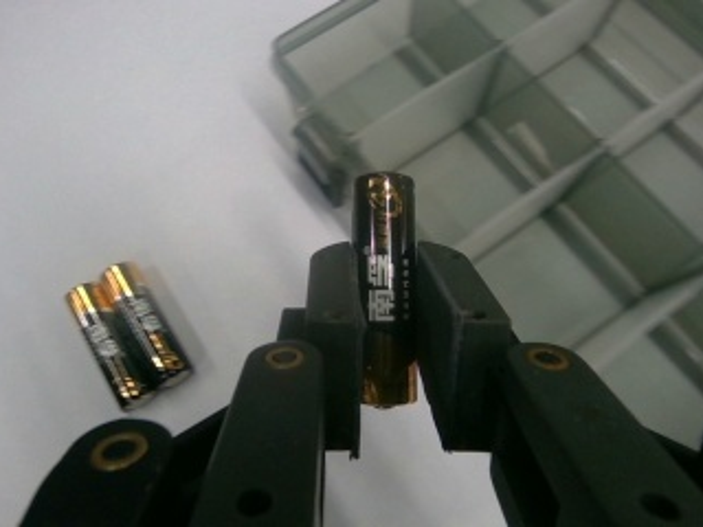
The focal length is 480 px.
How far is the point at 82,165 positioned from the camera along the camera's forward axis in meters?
0.20

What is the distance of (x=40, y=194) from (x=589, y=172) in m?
0.22

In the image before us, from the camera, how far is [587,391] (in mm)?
62

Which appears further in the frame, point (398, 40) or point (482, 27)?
point (398, 40)

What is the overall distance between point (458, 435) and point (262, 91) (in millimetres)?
179

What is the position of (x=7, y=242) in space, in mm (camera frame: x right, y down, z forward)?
(-143, -9, 193)

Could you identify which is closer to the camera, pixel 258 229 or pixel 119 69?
pixel 258 229

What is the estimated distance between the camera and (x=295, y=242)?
189 millimetres

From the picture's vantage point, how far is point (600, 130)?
0.20 metres

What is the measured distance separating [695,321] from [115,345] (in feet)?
0.65

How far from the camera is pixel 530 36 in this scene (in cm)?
16.6

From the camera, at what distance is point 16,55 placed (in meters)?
0.22

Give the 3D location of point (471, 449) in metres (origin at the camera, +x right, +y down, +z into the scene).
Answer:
(0.019, 0.030, 0.076)

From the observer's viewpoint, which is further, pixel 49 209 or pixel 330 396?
pixel 49 209

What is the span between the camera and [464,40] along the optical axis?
0.585 feet

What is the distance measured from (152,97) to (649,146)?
0.21 meters

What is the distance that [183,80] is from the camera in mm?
213

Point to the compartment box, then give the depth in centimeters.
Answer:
[578, 176], 16.3 centimeters
